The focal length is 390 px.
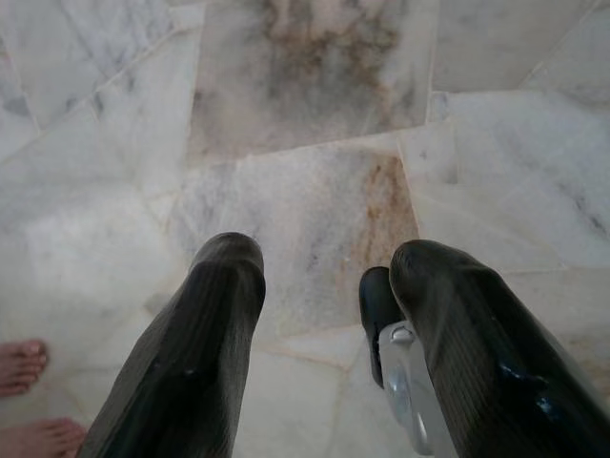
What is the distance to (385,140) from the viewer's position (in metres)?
0.66

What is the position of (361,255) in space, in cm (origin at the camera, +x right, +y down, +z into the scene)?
(8.7, 4.0, 64.4)

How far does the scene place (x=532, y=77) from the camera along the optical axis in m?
0.66

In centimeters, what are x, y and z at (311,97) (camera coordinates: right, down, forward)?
(0.5, -23.2, 67.8)

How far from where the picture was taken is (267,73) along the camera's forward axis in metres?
0.69

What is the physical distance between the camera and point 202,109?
0.69m

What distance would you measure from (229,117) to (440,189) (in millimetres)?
382

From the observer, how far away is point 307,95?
0.68 m

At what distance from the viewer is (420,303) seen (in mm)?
86

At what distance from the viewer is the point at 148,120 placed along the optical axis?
2.280 feet

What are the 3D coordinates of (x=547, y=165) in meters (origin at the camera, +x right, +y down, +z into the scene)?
(0.396, -0.109, 0.644)

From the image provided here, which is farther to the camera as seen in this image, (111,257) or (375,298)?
(111,257)

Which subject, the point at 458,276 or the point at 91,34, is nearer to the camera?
the point at 458,276

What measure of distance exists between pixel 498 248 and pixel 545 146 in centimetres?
19.2

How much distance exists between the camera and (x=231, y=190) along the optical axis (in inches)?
26.29

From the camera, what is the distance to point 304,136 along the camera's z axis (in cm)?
67.0

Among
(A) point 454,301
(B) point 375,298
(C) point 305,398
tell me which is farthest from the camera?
(C) point 305,398

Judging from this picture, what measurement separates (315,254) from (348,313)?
11.0 centimetres

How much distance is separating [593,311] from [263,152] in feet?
1.93

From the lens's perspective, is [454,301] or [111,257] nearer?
[454,301]

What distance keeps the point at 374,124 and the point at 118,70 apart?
478 millimetres

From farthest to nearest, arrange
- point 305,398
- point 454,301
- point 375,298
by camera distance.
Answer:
point 305,398, point 375,298, point 454,301

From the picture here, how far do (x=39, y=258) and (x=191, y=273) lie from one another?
2.442ft
